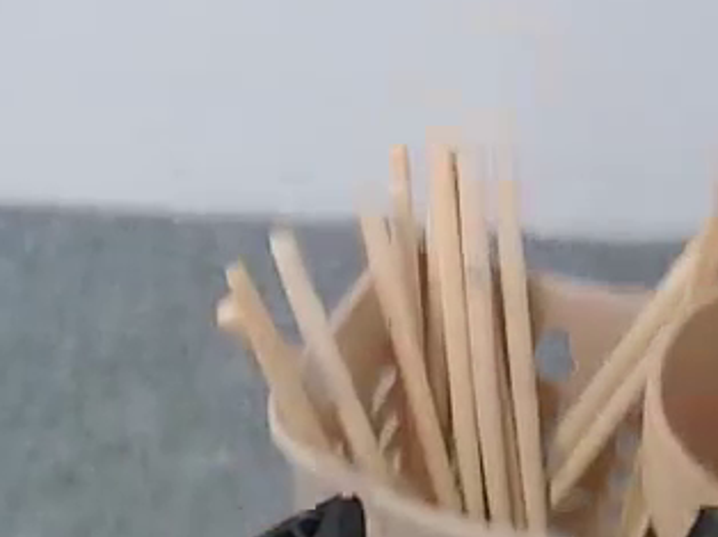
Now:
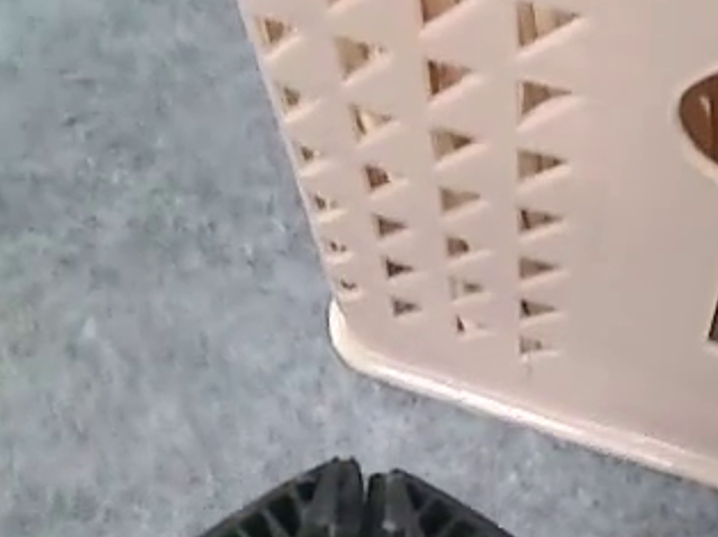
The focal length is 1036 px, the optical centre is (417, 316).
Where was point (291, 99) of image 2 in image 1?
out of view
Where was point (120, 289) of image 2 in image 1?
out of view
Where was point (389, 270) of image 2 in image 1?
out of view
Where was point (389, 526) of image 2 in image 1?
on the gripper
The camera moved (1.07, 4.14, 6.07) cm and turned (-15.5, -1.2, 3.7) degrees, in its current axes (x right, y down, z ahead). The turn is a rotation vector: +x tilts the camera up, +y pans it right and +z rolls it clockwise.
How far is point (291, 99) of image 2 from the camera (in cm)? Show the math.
Match in image 1: out of view, so can't triangulate
Estimated depth: about 18.1 cm
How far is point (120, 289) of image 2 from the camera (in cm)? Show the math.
Match in image 1: out of view, so can't triangulate
Estimated depth: about 28.9 cm
